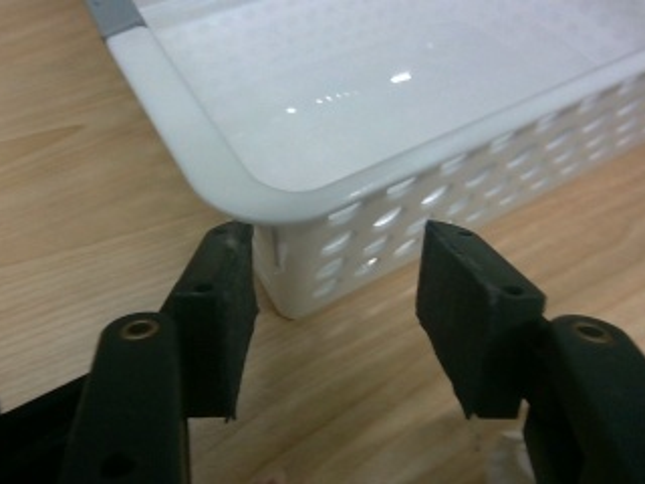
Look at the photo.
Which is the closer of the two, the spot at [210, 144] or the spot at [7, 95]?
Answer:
The spot at [210, 144].
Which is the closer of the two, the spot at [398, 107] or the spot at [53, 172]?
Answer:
The spot at [53, 172].
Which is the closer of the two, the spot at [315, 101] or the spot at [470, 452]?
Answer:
The spot at [470, 452].
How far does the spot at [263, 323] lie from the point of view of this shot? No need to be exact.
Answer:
15 centimetres.
